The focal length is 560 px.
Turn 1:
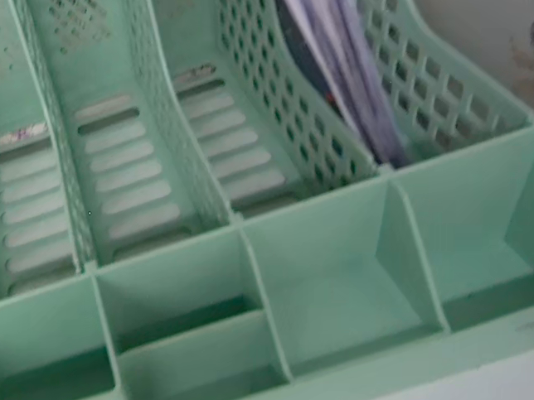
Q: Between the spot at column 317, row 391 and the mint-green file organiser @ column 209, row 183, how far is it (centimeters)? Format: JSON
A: {"result_cm": 11.5}
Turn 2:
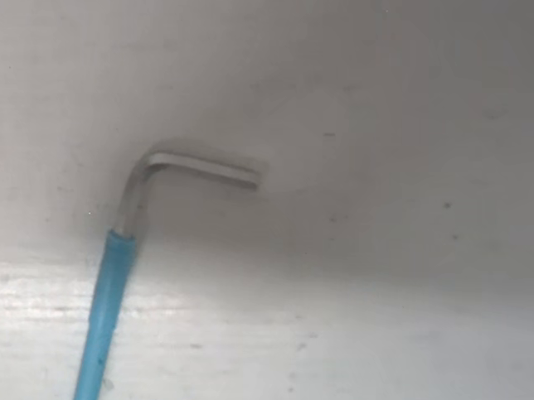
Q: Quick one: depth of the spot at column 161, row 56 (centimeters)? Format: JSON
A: {"result_cm": 12.5}
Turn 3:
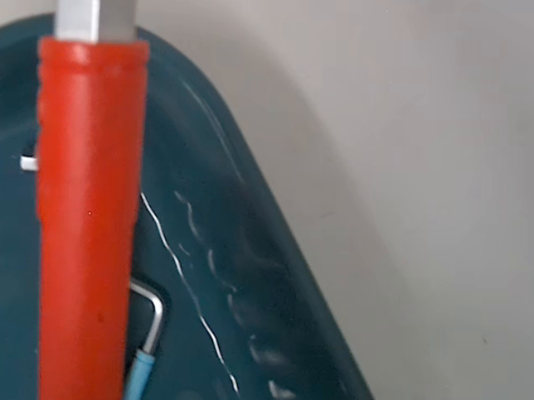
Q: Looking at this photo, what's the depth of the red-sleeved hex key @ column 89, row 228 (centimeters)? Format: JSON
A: {"result_cm": 6.9}
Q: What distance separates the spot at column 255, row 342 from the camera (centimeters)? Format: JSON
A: {"result_cm": 22.4}
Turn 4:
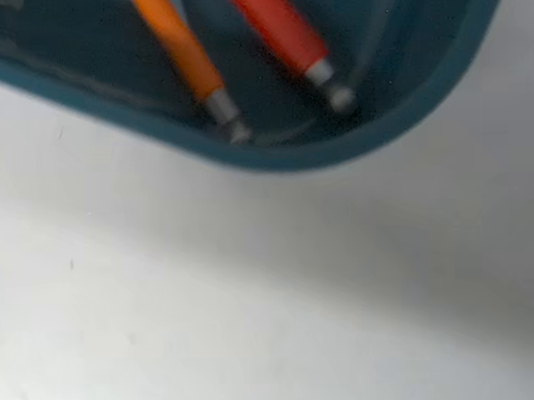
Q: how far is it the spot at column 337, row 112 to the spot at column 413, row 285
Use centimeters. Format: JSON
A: {"result_cm": 5.9}
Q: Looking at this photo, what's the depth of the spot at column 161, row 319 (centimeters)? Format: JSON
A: {"result_cm": 21.0}
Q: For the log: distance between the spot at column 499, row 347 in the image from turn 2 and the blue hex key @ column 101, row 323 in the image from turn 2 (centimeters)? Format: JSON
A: {"result_cm": 9.0}
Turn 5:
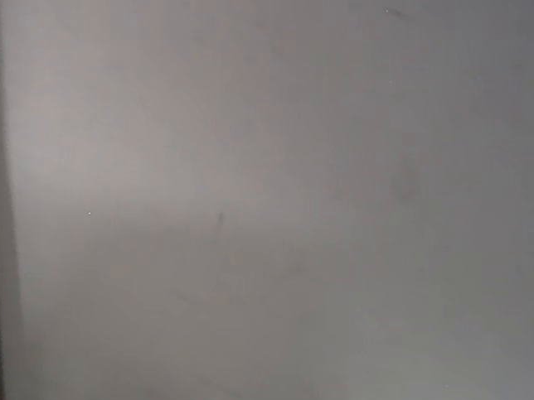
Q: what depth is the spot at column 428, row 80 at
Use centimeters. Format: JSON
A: {"result_cm": 10.3}
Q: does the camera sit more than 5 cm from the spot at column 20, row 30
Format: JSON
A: {"result": true}
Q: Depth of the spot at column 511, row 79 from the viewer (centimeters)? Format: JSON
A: {"result_cm": 10.7}
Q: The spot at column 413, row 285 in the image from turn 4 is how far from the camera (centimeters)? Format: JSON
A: {"result_cm": 21.9}
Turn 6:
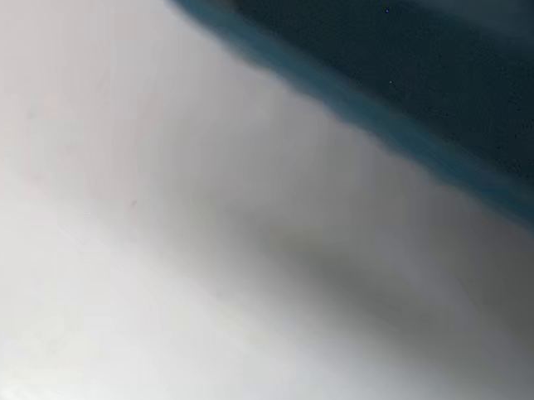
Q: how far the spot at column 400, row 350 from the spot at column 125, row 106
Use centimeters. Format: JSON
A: {"result_cm": 11.3}
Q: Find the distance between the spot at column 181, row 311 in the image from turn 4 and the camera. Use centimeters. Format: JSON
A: {"result_cm": 21.1}
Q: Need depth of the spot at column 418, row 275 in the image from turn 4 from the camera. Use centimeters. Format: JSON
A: {"result_cm": 22.0}
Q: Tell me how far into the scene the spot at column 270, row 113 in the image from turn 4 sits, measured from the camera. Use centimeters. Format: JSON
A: {"result_cm": 21.4}
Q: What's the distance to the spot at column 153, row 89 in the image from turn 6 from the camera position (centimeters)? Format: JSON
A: {"result_cm": 20.0}
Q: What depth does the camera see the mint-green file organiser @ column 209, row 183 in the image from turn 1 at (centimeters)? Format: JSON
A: {"result_cm": 33.5}
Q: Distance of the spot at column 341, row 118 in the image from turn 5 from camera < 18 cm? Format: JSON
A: {"result": true}
